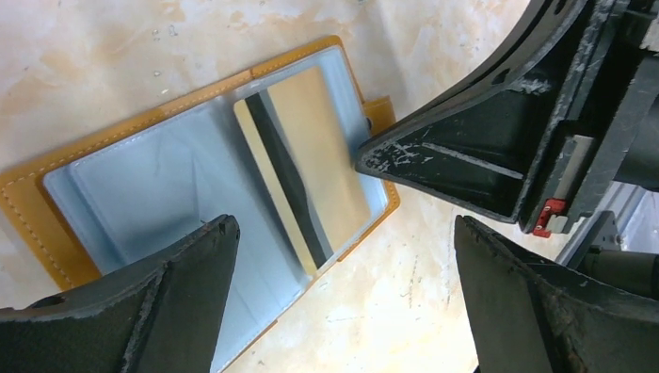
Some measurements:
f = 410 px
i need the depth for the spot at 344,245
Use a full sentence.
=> From the lens, the spot at 344,245 is about 8 inches away.
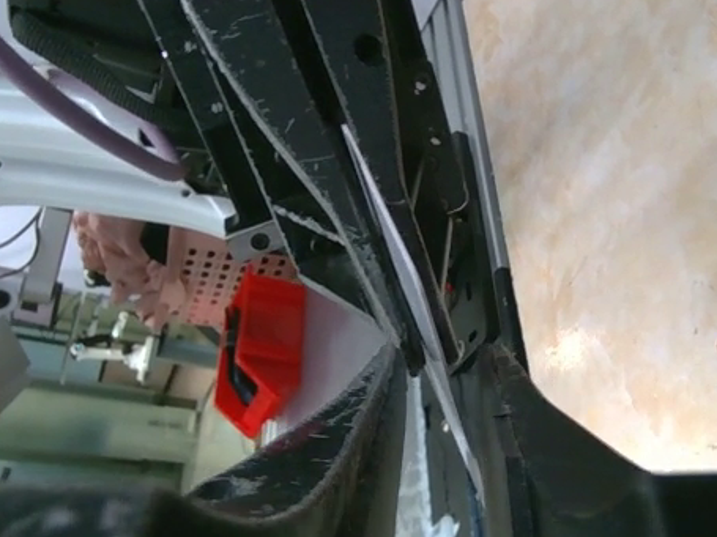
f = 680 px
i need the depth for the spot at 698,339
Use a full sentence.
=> From the lens, the spot at 698,339 is about 10 inches away.
